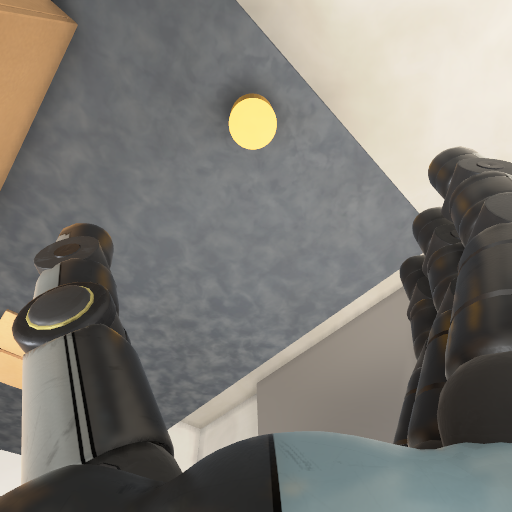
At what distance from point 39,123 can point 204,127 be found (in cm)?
26.2

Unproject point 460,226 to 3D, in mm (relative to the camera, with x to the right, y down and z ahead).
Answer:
(68, -10, 99)

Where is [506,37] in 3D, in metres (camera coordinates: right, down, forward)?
(0.879, -0.767, 1.044)

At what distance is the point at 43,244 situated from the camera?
600mm

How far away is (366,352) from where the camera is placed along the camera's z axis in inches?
63.80

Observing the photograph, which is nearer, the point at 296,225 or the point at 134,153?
the point at 134,153

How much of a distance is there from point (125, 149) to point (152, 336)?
0.47m

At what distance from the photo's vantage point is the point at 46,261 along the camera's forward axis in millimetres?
123

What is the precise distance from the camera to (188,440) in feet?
7.86

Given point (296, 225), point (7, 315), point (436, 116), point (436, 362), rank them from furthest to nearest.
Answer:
point (436, 116) > point (7, 315) > point (296, 225) > point (436, 362)

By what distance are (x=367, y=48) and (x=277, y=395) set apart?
1.89 m

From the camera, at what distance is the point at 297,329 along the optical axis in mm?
763

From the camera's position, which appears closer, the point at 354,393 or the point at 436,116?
the point at 436,116

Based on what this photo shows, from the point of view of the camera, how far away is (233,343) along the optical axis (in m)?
0.79

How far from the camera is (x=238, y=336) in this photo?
2.532 ft

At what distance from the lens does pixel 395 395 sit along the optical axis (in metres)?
1.38

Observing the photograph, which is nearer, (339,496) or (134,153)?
(339,496)

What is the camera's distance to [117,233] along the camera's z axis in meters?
0.59

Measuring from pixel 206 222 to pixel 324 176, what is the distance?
0.781 ft

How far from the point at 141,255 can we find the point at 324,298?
422mm

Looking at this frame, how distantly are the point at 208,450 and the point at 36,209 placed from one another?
2359 millimetres

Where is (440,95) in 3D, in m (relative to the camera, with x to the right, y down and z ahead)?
(0.708, -0.616, 1.142)

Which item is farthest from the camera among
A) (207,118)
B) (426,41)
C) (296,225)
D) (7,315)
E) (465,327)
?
(426,41)
